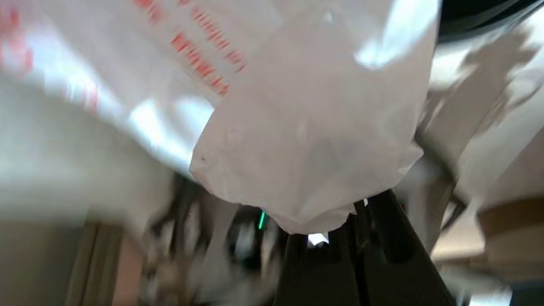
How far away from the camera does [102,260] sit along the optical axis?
99.4 centimetres

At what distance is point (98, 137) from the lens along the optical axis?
812mm

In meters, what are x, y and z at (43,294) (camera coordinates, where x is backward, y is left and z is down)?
(-0.917, 0.538, 0.334)

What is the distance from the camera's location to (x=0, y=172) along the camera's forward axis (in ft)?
2.915

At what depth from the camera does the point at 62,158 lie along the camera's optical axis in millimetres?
858

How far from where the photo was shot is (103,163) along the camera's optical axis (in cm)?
88.4

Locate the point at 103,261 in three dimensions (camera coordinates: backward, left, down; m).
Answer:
(-0.992, 0.433, 0.281)

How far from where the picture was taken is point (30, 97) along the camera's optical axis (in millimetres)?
716

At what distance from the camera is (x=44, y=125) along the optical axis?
30.51 inches

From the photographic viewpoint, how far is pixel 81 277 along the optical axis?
0.946 meters

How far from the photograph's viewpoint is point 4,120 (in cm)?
75.8
